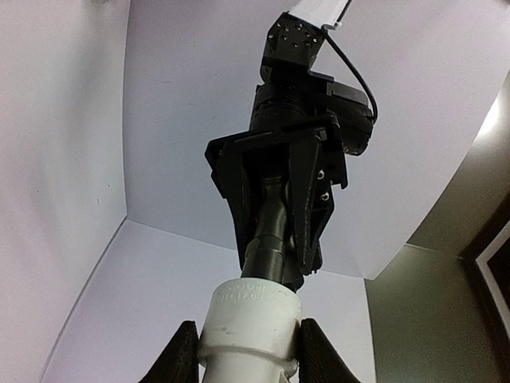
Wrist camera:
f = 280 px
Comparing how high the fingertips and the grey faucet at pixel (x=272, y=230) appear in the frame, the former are lower.
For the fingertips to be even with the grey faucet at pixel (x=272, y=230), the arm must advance 0.056 m.
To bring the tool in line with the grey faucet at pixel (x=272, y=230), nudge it right.
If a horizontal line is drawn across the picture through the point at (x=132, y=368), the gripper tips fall above it.
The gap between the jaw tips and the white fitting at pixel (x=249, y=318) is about 0.016 m.
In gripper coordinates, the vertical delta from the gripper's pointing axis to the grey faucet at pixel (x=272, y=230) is 0.007 m up.
